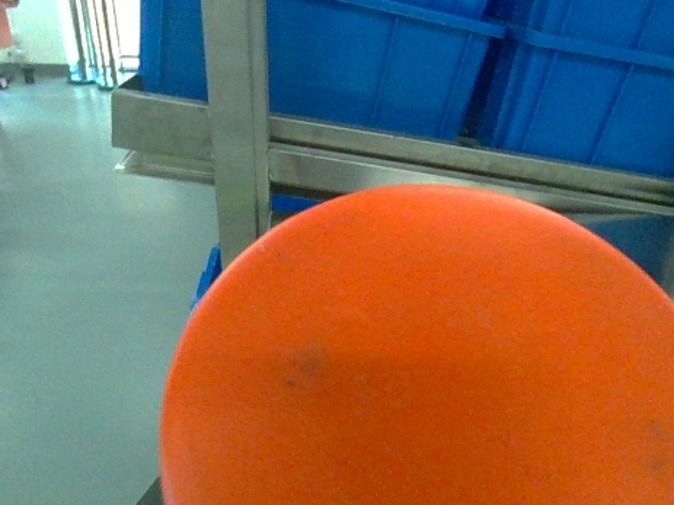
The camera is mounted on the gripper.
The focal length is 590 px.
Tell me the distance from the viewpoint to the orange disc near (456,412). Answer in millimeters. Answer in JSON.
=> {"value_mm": 64}
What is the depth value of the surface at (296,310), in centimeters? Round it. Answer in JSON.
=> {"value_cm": 7}
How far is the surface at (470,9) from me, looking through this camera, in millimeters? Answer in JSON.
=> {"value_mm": 775}
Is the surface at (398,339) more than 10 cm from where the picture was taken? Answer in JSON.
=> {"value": false}
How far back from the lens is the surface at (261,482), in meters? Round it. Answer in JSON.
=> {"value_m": 0.06}
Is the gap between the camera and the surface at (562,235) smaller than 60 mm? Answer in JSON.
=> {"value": false}
